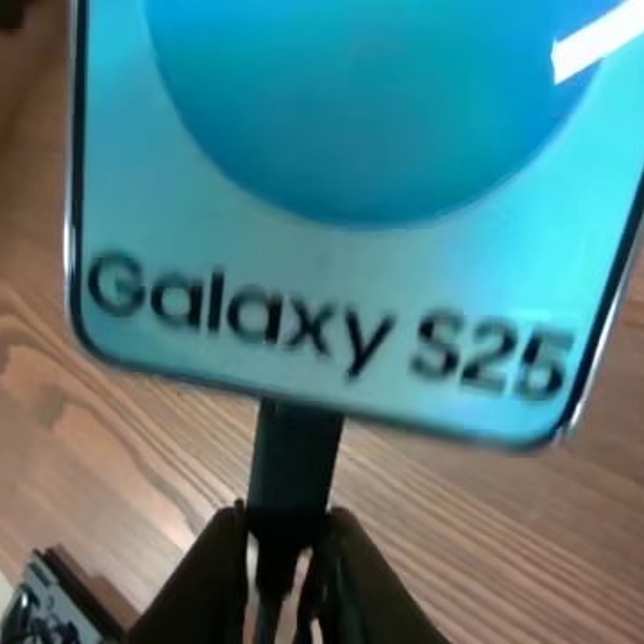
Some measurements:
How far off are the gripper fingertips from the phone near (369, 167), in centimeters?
About 6.1 cm.
